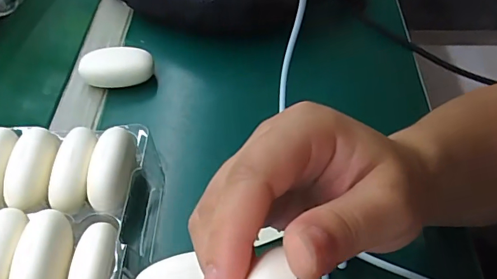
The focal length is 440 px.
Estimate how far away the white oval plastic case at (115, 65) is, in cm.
42.5
